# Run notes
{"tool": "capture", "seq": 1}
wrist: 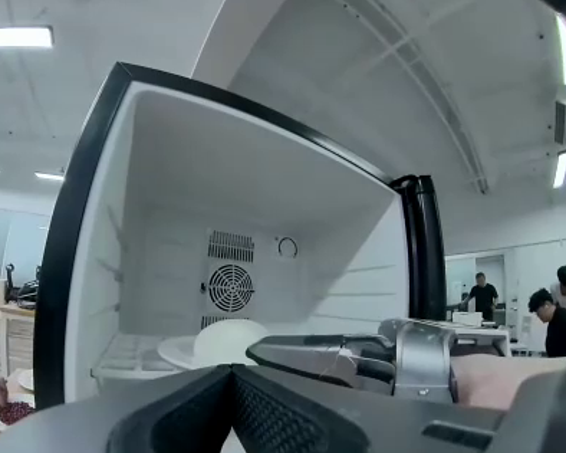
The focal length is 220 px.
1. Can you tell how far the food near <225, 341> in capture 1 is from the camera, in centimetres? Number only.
16.8
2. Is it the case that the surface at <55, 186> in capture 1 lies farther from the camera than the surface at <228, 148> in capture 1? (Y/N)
Y
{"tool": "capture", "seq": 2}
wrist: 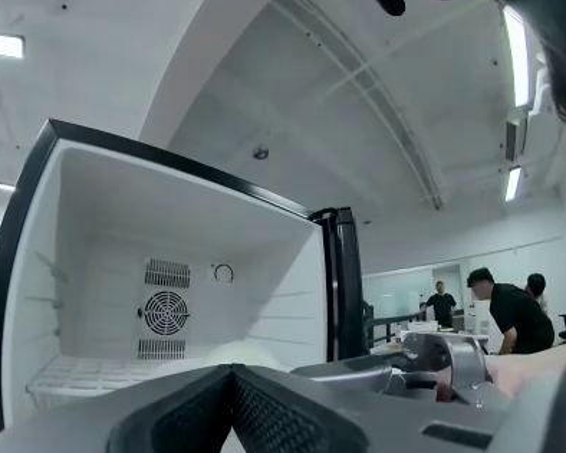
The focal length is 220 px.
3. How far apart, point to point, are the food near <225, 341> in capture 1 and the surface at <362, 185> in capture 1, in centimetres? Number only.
25.6
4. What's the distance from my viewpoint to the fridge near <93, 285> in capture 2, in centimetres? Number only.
24.7
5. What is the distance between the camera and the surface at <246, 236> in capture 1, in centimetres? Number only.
38.4
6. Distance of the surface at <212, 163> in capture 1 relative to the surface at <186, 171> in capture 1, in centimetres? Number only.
3.7
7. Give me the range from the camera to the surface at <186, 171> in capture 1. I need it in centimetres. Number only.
24.2
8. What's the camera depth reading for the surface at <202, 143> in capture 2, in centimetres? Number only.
283.1
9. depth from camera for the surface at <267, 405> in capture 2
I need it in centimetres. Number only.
6.9
